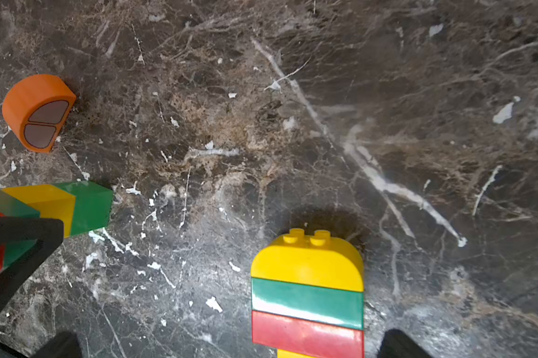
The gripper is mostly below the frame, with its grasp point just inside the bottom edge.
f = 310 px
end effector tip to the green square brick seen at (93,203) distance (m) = 0.201
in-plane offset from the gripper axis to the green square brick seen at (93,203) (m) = 0.115 to the left; 0.051 down
